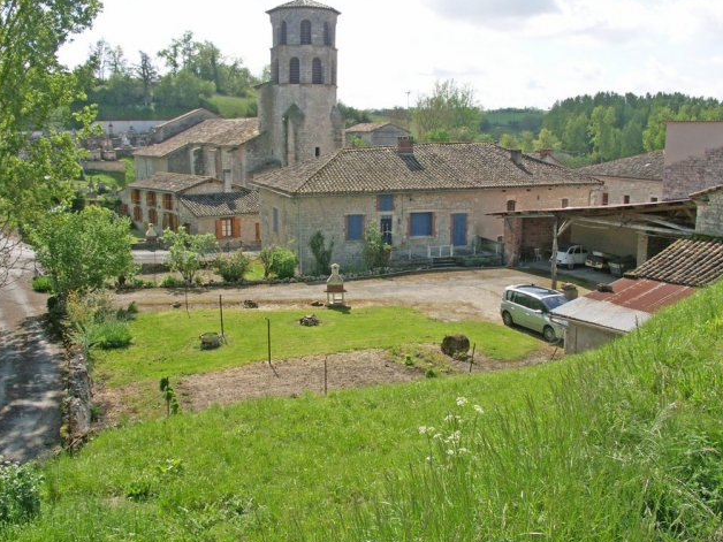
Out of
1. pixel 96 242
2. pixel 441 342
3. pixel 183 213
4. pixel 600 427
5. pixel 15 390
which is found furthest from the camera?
pixel 183 213

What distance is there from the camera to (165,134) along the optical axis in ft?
188

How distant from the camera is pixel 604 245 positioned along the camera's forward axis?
30.7 meters

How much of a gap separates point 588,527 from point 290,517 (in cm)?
361

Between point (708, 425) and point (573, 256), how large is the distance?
2582 centimetres

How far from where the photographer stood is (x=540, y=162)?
36.2 metres

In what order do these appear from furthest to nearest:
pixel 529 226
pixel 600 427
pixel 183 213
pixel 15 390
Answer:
pixel 183 213 → pixel 529 226 → pixel 15 390 → pixel 600 427

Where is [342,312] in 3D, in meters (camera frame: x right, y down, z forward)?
(-0.65, 1.40, 22.61)

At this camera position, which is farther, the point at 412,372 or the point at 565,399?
the point at 412,372

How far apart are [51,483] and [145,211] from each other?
39861 mm

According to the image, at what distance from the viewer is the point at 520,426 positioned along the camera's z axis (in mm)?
6402

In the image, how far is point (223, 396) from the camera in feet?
46.8

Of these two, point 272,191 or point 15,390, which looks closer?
point 15,390

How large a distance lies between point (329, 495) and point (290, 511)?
0.67 metres

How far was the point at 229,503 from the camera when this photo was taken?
785cm

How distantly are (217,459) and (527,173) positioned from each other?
93.1 feet

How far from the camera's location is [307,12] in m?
40.8

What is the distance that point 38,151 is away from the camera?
1883 centimetres

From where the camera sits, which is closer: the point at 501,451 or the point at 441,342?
the point at 501,451

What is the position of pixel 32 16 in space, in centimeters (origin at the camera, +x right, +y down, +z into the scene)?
(-928, -719, 1860)

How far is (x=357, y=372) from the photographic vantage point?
15887mm

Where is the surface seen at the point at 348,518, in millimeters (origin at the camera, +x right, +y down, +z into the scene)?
(-111, 2058, 5539)

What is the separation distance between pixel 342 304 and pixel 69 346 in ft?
29.6
